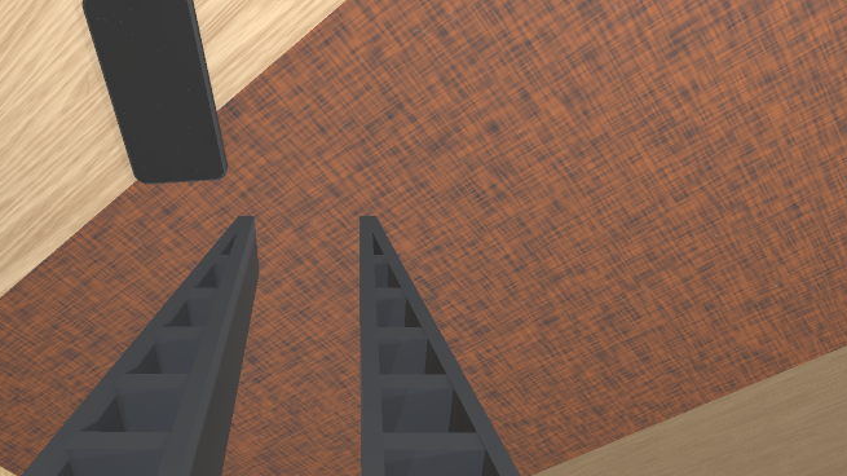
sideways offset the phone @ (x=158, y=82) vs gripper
left by 12.1 cm
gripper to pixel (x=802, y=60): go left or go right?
right
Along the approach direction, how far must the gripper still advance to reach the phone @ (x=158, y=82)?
28.3 cm
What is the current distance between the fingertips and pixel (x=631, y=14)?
34.7 cm
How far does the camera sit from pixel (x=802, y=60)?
42.1 cm
